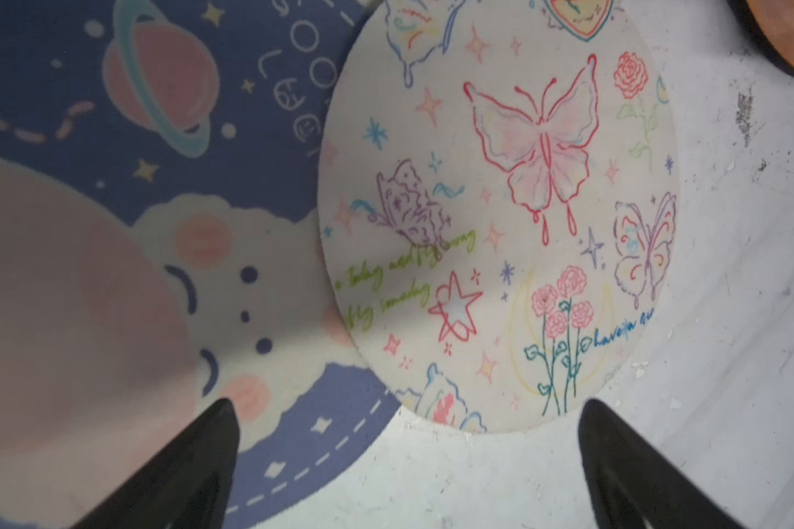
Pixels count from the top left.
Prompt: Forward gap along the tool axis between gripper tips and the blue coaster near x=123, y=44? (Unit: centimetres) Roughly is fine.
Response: 5cm.

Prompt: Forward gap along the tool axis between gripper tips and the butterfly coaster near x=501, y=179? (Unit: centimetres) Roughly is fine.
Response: 7cm.

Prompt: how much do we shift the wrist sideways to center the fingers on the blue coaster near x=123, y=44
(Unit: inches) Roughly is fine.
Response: Looks like 3in to the left.

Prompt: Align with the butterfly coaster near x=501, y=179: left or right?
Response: My answer: right.

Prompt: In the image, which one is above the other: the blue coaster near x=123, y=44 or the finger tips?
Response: The blue coaster near x=123, y=44 appears above the finger tips in the image.

